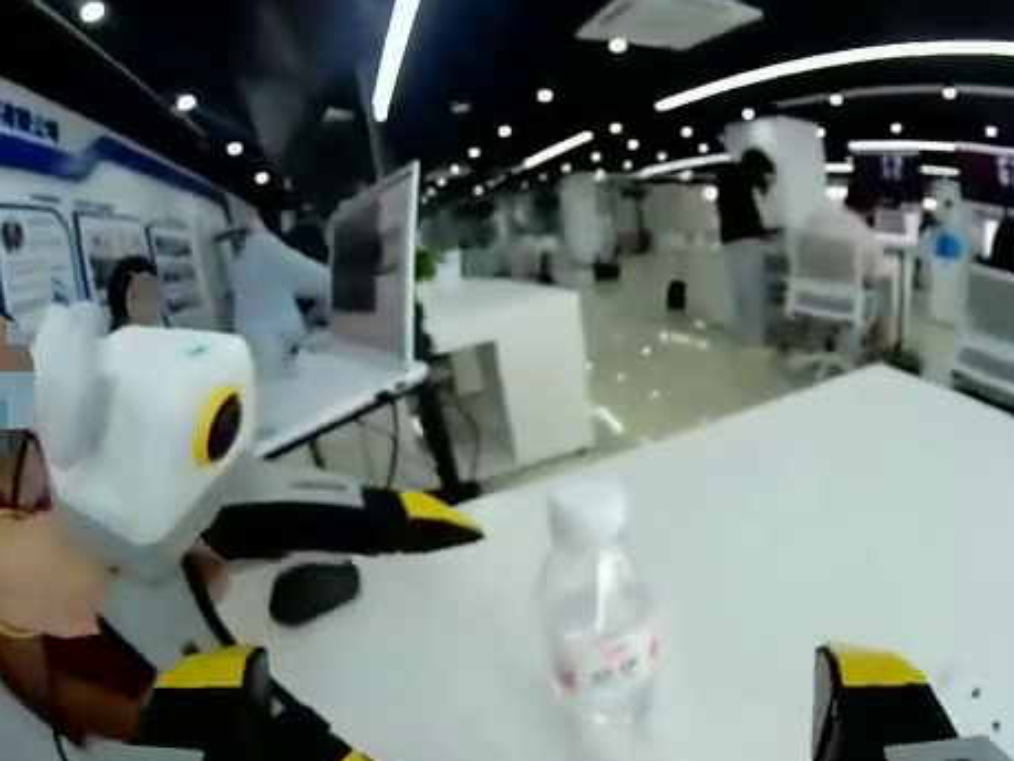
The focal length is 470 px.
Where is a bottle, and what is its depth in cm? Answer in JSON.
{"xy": [598, 609], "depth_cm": 19.6}
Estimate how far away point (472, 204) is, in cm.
413.7
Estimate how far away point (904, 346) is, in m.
2.463
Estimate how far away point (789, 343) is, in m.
2.689
